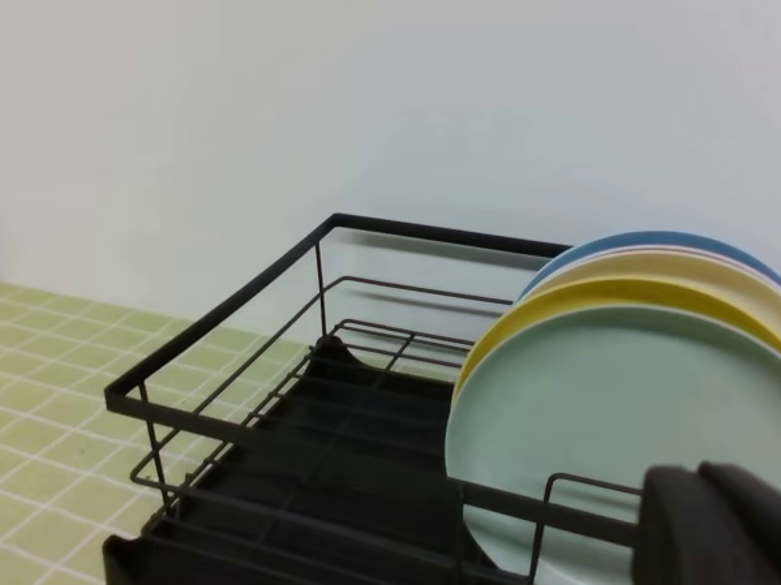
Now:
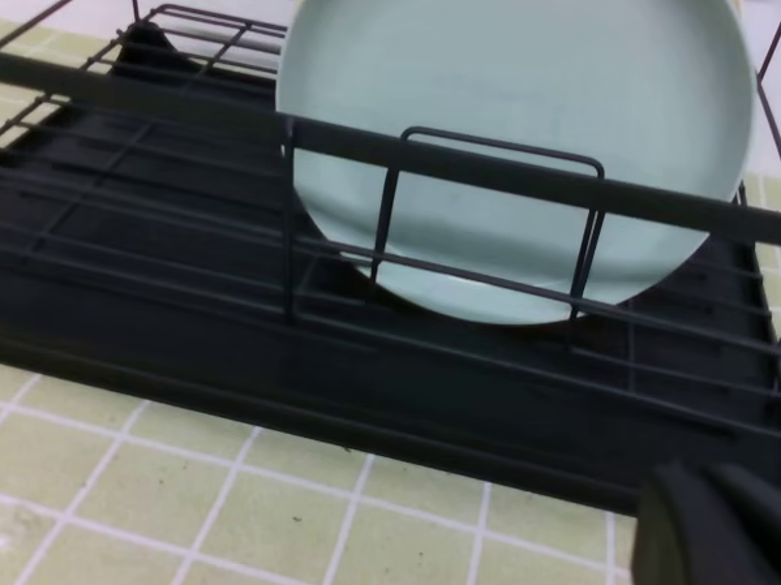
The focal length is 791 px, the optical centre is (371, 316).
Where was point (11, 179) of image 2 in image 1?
[230, 490]
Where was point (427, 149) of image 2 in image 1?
[564, 512]
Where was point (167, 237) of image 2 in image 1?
[352, 543]
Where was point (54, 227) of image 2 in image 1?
[263, 535]
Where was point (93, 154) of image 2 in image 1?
[291, 463]
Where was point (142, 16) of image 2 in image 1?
[328, 331]
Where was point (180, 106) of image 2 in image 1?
[374, 473]
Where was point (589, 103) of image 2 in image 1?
[710, 449]
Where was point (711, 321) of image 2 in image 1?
out of view
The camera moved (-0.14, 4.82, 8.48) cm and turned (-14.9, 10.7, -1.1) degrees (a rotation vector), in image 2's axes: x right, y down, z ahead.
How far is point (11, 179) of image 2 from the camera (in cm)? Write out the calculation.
Match in image 1: (230, 490)
Lens distortion: small
Without the rotation = (230, 490) rotated by (14.9, -10.7, 1.1) degrees = (73, 280)
Disparity in y = 280 - 179 = 101 px
Pixels from centre = 280 - 316 = -36 px
Depth = (focal length * move down - pixels from centre * move ahead) / disparity = (791 * 4.82 - (-36) * 8.48) / 101 = (3812.62 - (-305.28)) / 101 = 4117.9 / 101 = 40.8 cm
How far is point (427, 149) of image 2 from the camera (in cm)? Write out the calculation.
Match in image 1: (564, 512)
Lens distortion: small
Without the rotation = (564, 512) rotated by (14.9, -10.7, 1.1) degrees = (407, 302)
Disparity in y = 302 - 149 = 153 px
Pixels from centre = 302 - 316 = -14 px
Depth = (focal length * move down - pixels from centre * move ahead) / disparity = (791 * 4.82 - (-14) * 8.48) / 153 = (3812.62 - (-118.72)) / 153 = 3931.34 / 153 = 25.7 cm
